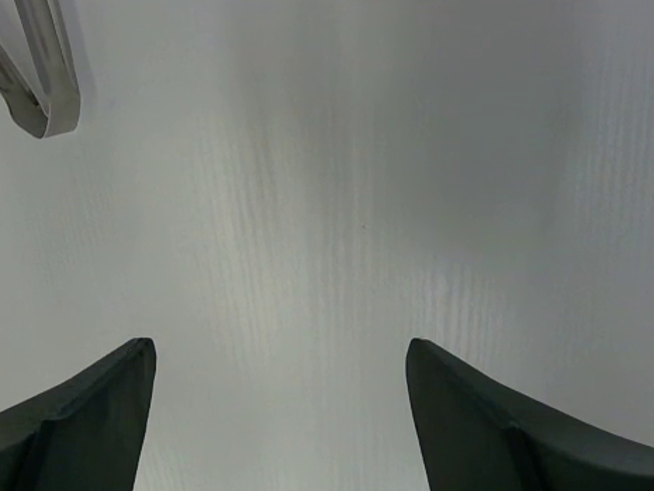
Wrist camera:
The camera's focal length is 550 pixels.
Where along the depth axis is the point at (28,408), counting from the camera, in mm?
90
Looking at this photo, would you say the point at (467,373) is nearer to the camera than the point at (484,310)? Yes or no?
Yes.
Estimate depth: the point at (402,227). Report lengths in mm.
240
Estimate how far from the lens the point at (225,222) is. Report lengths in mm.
256
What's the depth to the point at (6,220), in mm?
280
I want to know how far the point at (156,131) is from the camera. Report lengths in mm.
249
